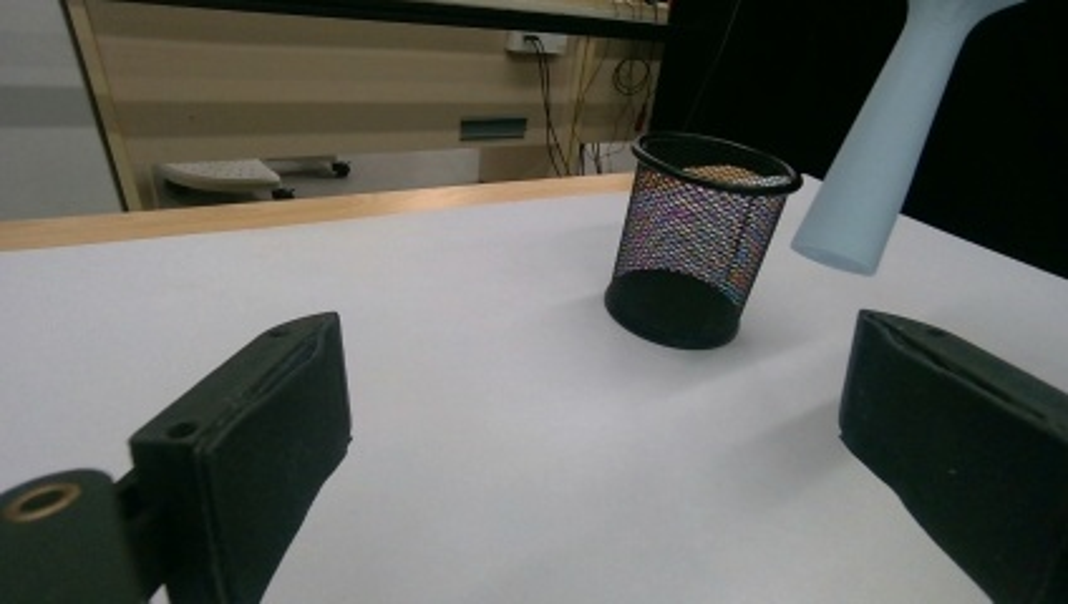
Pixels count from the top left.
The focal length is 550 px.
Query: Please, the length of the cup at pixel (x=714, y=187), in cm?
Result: My estimate is 12.4 centimetres.
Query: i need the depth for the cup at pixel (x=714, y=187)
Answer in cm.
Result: The cup at pixel (x=714, y=187) sits about 25.5 centimetres away.
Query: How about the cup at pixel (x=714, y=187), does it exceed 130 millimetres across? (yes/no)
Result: no
